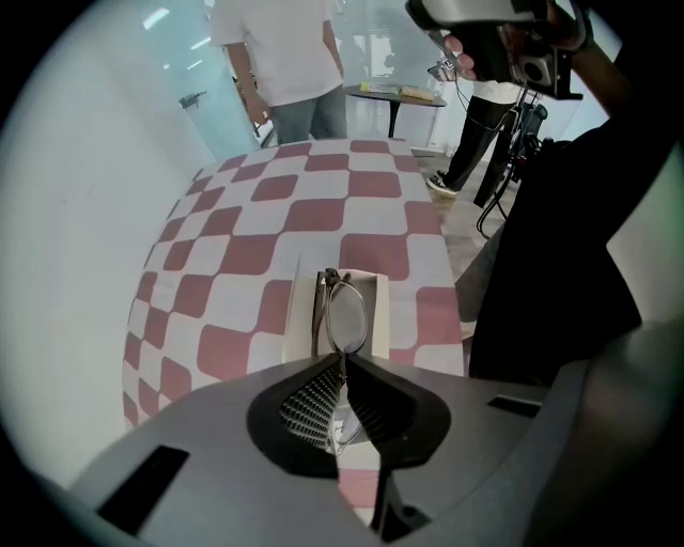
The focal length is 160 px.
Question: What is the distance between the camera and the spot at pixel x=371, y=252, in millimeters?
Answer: 197

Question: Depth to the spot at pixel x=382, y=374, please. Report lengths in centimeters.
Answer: 7.7

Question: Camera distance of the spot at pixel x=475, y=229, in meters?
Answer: 1.140

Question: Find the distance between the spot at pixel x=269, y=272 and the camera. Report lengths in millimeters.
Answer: 197

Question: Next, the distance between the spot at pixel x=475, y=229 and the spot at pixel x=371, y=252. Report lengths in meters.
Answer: 1.527

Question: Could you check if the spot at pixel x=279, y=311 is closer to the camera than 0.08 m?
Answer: No

